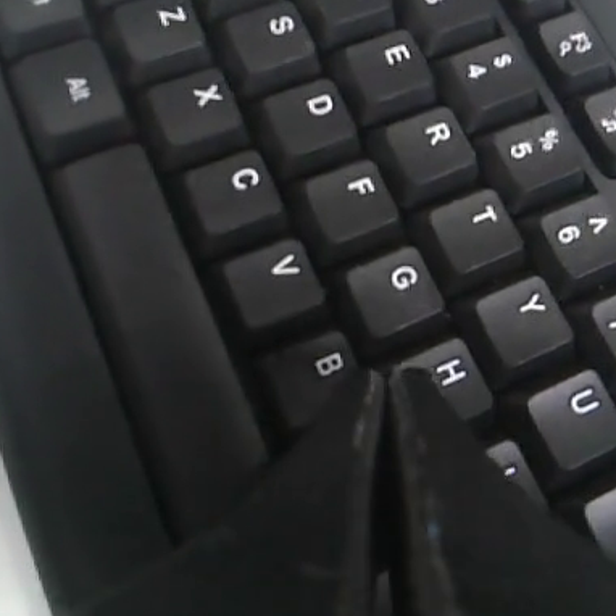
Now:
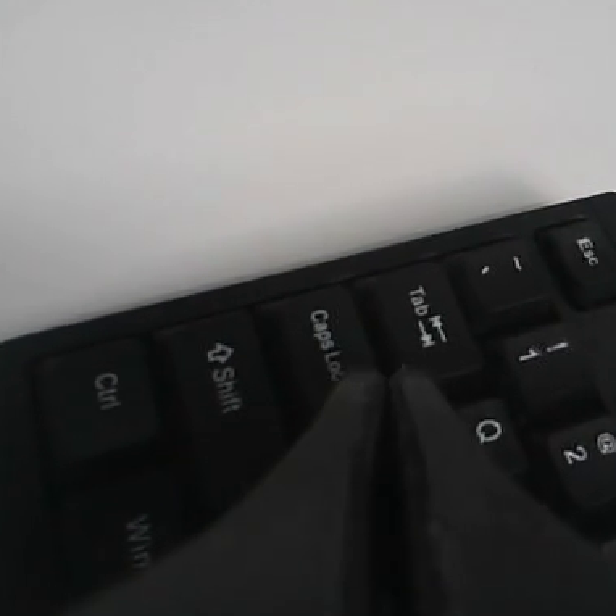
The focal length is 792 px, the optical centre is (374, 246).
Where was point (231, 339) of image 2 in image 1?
out of view
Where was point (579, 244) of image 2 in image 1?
out of view
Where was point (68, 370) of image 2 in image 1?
out of view
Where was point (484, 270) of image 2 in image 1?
out of view
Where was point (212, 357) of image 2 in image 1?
out of view
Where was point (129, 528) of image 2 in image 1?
out of view
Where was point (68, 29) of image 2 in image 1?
out of view
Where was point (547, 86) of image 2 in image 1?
out of view
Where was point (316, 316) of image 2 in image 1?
out of view
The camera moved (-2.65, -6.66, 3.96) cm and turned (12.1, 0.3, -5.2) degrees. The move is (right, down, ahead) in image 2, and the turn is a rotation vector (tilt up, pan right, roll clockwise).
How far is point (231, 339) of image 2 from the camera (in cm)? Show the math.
In image 1: out of view, so can't triangulate
Depth by eye ~ 13.8 cm
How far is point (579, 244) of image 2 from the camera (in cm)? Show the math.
In image 1: out of view, so can't triangulate
Depth by eye ~ 16.0 cm
